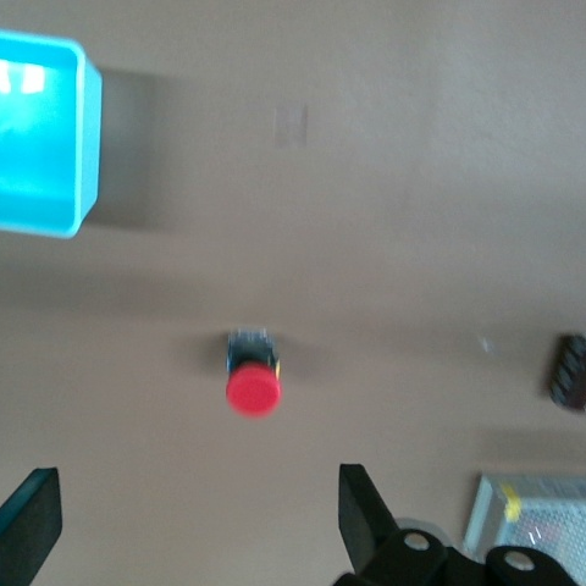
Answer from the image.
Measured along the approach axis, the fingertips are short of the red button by 6.8 inches.
